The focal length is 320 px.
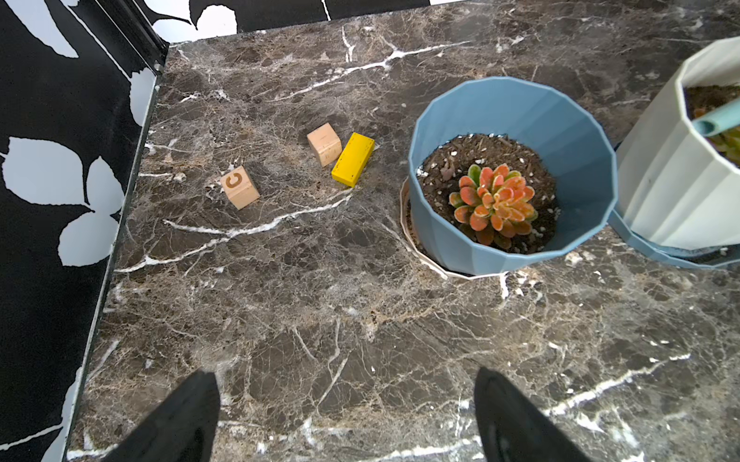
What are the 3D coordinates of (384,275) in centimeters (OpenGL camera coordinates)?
(1.3, -4.1, -33.0)

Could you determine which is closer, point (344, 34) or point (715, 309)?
point (715, 309)

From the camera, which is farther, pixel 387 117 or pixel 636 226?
pixel 387 117

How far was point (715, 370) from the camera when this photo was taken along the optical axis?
29.5 cm

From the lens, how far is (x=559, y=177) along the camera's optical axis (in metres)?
0.28

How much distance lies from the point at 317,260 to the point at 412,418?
0.16 meters

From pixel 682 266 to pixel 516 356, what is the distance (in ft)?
0.56

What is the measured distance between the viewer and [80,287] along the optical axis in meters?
0.35

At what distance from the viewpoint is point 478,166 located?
265 mm

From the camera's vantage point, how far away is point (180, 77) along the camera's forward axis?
17.24 inches

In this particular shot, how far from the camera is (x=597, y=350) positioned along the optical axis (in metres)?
0.30

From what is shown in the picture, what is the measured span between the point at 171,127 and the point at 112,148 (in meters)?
0.09

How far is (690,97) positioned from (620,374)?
0.23 meters

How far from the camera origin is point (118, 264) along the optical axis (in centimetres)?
34.6

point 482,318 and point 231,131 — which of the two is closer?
point 482,318

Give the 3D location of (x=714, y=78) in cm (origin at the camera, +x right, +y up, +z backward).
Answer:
(28.4, 12.0, -27.7)

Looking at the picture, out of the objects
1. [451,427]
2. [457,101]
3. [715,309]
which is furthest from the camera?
[715,309]

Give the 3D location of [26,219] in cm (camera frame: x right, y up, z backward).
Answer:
(-35.4, 1.1, -29.8)

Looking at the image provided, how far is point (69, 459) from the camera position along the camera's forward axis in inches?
11.20

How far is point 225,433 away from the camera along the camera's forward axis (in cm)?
28.9

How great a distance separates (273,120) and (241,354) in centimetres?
26.7

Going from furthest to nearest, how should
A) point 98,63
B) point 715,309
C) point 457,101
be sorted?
point 98,63
point 715,309
point 457,101

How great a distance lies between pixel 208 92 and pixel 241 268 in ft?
0.85
